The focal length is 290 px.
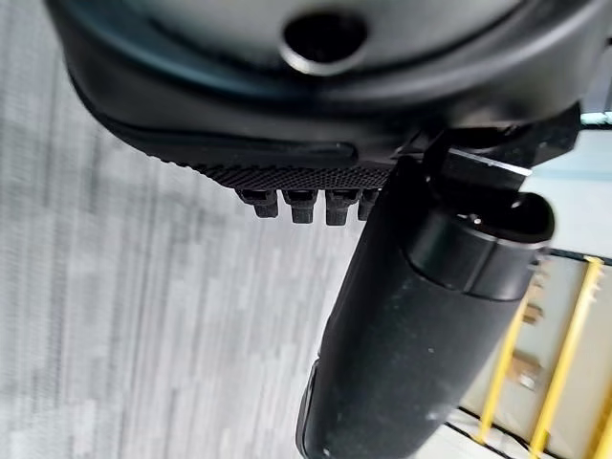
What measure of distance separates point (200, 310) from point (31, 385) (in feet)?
1.132

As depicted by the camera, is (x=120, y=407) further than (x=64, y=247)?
Yes

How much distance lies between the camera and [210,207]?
0.749 m

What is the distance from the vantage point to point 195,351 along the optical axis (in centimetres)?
80.8

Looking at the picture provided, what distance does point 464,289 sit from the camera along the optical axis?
2.27 inches

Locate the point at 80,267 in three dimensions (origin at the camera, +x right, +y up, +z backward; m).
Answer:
(-0.462, -0.048, -0.563)

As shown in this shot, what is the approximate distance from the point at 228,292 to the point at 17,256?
17.85 inches

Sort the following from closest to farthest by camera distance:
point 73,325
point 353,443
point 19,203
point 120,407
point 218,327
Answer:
point 353,443, point 19,203, point 73,325, point 120,407, point 218,327

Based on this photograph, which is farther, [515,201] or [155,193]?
[155,193]

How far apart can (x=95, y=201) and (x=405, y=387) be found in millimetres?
671

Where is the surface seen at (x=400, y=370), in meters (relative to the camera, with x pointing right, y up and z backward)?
(0.019, -0.030, -0.068)

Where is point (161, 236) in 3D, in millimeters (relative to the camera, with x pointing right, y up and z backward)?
(-364, 13, -666)

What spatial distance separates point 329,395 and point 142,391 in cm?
83.2

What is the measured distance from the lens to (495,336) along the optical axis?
6.5cm

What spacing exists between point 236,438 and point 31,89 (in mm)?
1087

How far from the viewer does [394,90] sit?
0.052 m

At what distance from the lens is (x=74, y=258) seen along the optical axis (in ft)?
1.807

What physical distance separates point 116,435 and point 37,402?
0.691ft

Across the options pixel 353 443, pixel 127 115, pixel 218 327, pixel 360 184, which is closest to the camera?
pixel 127 115

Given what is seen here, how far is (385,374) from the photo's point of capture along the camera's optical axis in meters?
0.069

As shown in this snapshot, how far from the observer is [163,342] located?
0.729 m

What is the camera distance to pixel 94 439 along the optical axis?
0.650m

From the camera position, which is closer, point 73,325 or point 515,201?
point 515,201
